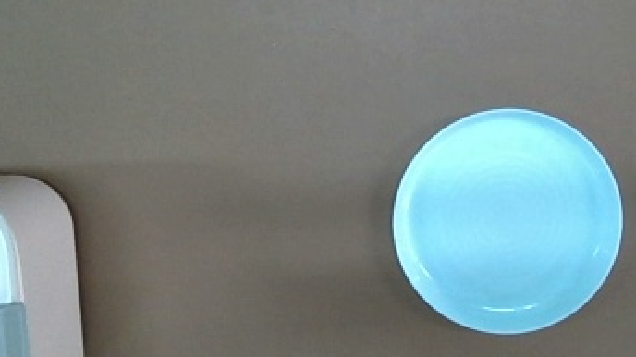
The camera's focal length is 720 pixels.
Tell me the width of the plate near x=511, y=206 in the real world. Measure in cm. 18.5 cm.
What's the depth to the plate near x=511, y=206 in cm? 58.9 cm.
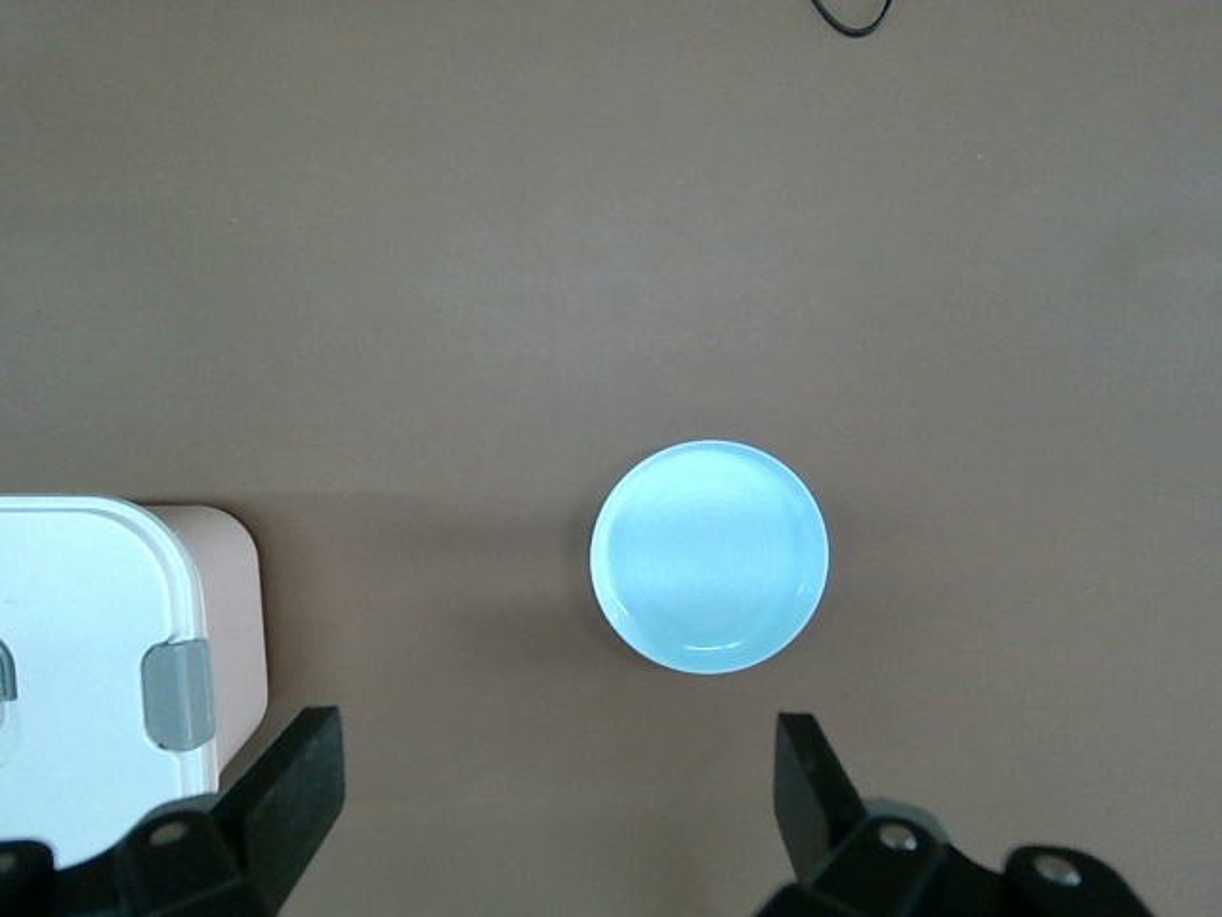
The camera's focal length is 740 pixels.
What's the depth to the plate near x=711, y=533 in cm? 58.5 cm.
